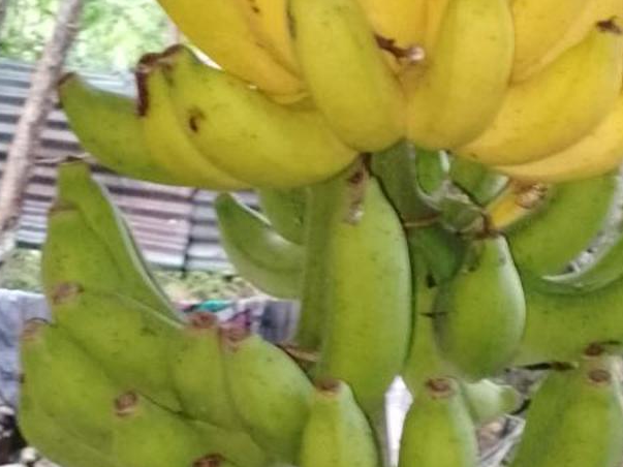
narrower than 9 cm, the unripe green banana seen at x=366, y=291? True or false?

true

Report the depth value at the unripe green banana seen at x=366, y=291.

109.7 cm

